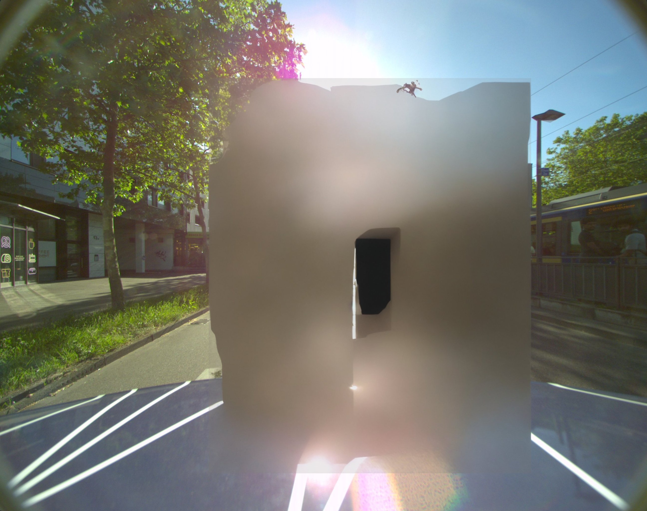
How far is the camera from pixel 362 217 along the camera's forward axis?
25.6 metres

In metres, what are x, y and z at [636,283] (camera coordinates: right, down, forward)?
(5.22, 0.42, 3.81)

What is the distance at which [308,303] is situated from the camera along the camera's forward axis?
806cm

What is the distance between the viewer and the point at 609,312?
4.15m

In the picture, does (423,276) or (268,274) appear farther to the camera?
(268,274)

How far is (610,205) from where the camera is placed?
22.9ft

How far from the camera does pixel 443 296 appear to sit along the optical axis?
8.28 meters

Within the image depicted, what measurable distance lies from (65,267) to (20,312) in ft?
29.5

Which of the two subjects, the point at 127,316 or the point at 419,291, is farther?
the point at 419,291

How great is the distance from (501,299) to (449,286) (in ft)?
8.05

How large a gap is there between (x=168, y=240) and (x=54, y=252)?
10.6 m

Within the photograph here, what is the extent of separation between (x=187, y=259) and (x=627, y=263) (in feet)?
92.1

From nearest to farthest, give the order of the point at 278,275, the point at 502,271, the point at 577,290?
the point at 577,290
the point at 502,271
the point at 278,275

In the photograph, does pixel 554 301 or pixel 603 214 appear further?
pixel 603 214

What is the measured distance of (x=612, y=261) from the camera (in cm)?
436

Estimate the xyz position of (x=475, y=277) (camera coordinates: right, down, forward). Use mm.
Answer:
(5004, 630, 7541)

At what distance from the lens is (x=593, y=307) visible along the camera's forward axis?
436cm

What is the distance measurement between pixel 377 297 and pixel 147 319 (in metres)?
7.02

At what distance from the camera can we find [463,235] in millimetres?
13722

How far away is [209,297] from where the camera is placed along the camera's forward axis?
8.20 metres

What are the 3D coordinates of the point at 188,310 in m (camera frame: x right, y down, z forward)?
(-3.87, 1.48, 6.44)

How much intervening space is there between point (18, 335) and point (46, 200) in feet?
34.6

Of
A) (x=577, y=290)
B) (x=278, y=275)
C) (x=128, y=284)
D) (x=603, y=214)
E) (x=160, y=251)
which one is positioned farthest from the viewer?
(x=160, y=251)
